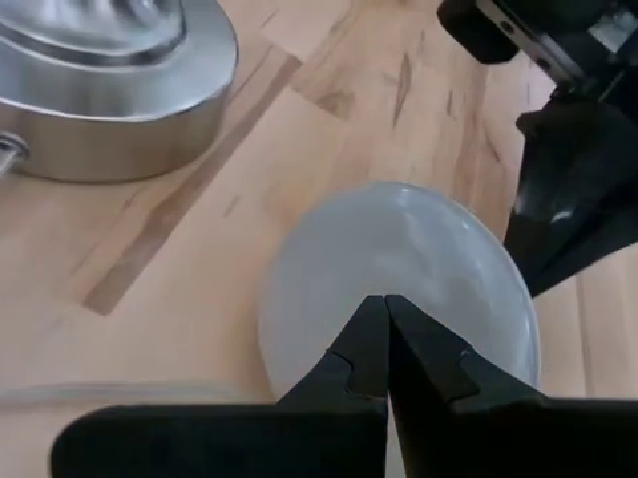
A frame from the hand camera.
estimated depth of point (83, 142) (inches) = 6.5
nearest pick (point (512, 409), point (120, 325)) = point (512, 409)
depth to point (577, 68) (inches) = 5.5
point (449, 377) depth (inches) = 2.5
